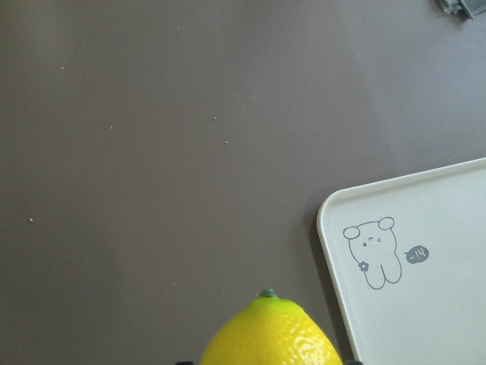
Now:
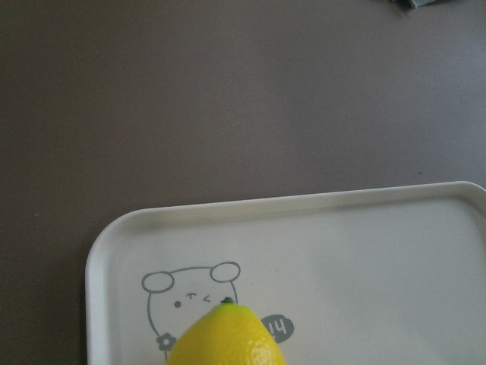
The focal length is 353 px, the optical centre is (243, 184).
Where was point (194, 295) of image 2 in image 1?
[372, 238]
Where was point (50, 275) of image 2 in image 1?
[293, 234]
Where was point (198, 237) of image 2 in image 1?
[367, 203]
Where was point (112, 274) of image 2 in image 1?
[327, 230]
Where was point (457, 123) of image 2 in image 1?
out of view
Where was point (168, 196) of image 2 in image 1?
[343, 179]
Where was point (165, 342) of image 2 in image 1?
[363, 266]
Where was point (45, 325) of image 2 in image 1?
[299, 262]
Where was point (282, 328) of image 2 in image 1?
[422, 253]
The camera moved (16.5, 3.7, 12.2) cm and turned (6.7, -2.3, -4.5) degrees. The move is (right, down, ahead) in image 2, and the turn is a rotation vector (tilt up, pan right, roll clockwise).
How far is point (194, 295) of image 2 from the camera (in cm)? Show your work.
In image 1: (372, 238)
Lens distortion: small
With the camera's turn undone = (372, 238) rotated by (-6.7, 2.3, 4.5) degrees = (386, 293)
Parallax in x = 386 - 194 = 192 px
Pixels from centre = 386 - 243 = 143 px
Depth = (focal length * move right - pixels from centre * move ahead) / parallax = (353 * 16.5 - 143 * 12.2) / 192 = (5824.5 - 1744.6) / 192 = 4079.9 / 192 = 21.2 cm
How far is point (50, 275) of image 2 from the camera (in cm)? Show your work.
In image 1: (293, 234)
Lens distortion: small
With the camera's turn undone = (293, 234) rotated by (-6.7, 2.3, 4.5) degrees = (303, 282)
Parallax in x = 303 - 50 = 253 px
Pixels from centre = 303 - 243 = 60 px
Depth = (focal length * move right - pixels from centre * move ahead) / parallax = (353 * 16.5 - 60 * 12.2) / 253 = (5824.5 - 732) / 253 = 5092.5 / 253 = 20.1 cm
